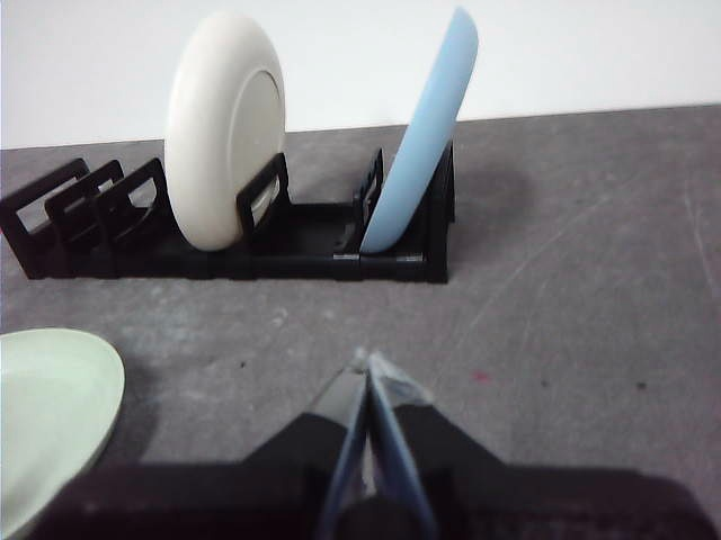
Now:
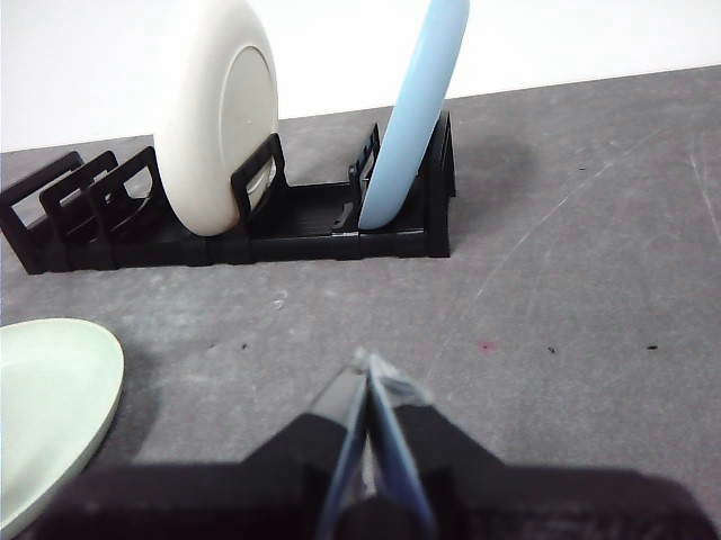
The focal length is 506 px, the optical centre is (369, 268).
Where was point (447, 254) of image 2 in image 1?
[445, 281]
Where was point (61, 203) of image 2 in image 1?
[65, 210]
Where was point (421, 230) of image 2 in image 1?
[421, 255]
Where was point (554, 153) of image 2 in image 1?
[552, 184]
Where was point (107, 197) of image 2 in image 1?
[112, 207]
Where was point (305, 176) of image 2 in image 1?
[307, 192]
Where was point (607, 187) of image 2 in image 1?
[603, 221]
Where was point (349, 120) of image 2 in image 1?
[352, 138]
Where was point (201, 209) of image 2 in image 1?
[205, 226]
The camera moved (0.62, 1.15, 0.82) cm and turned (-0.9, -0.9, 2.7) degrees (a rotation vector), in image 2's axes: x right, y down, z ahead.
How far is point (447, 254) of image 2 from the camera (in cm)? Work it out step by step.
In image 1: (445, 281)
Lens distortion: small
Without the rotation = (445, 281) rotated by (0.9, 0.9, -2.7) degrees = (453, 269)
Parallax in y = 269 - 254 = 15 px
Pixels from centre = 269 - 268 = 1 px
Depth = (focal length × move down - pixels from centre × move ahead) / parallax = (506 × 1.15 - 1 × 0.82) / 15 = (581.9 - 0.82) / 15 = 581.08 / 15 = 38.7 cm
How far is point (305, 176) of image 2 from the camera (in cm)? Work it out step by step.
In image 1: (307, 192)
Lens distortion: small
Without the rotation = (307, 192) rotated by (0.9, 0.9, -2.7) degrees = (311, 187)
Parallax in y = 187 - 176 = 11 px
Pixels from centre = 187 - 268 = -81 px
Depth = (focal length × move down - pixels from centre × move ahead) / parallax = (506 × 1.15 - (-81) × 0.82) / 11 = (581.9 - (-66.42)) / 11 = 648.32 / 11 = 58.9 cm
